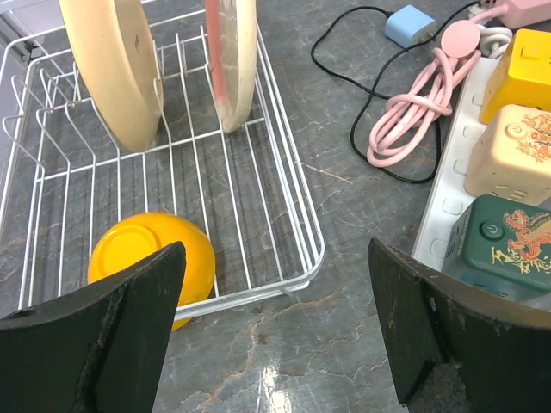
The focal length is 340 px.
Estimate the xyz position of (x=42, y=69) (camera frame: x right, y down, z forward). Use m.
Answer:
(-0.336, -0.196, 0.472)

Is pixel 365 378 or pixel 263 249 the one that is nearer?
pixel 365 378

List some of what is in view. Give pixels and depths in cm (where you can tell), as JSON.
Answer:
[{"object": "beige plate", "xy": [108, 61], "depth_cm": 25.5}, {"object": "blue plug", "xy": [409, 24], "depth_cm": 40.0}, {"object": "white power strip", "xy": [448, 206], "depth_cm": 29.0}, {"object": "white wire dish rack", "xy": [297, 215]}, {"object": "yellow bowl", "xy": [141, 245], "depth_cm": 26.2}, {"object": "coiled pink cable", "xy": [413, 112]}]

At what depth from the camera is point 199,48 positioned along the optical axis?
0.476m

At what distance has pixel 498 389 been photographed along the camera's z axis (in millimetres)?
65

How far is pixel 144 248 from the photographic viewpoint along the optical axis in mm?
261

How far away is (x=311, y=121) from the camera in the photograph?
15.41 inches

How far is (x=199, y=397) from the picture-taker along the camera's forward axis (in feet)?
0.930

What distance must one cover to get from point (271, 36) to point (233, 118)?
0.215m

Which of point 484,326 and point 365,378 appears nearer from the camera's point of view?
point 484,326

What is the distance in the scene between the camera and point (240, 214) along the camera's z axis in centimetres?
35.3

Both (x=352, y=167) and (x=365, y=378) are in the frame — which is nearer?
(x=365, y=378)

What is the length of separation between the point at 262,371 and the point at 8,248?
12.60 inches

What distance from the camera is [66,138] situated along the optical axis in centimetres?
43.9

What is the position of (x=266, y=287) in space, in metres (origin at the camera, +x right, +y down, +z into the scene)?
(-0.009, 0.052, 0.221)

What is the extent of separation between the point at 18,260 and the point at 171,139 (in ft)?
0.705

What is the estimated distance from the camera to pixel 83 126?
44.4 centimetres

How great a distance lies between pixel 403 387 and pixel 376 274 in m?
0.042
